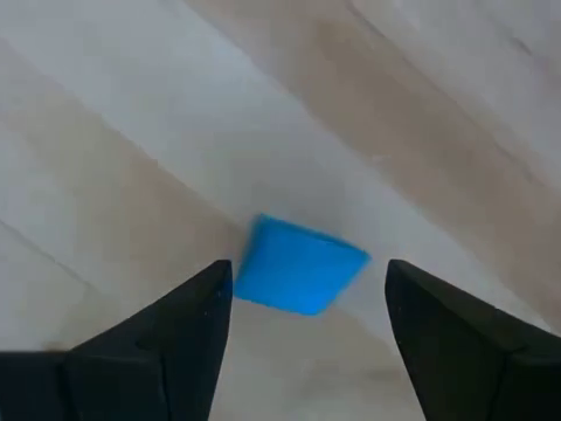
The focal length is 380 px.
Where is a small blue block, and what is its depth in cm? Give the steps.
Location: (302, 268)
Endpoints: (244, 254), (348, 286)
Size in pixels = √((348 − 244)² + (286 − 254)²) = 109 px
Actual size ≈ 3.8 cm
Depth = focal length × actual size / size in pixels = 380 × 3.8 / 109 = 13.2 cm
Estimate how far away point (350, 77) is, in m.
0.13
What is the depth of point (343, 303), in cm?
14.1
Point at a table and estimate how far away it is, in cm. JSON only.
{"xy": [73, 153], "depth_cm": 12.1}
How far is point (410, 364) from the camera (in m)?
0.09
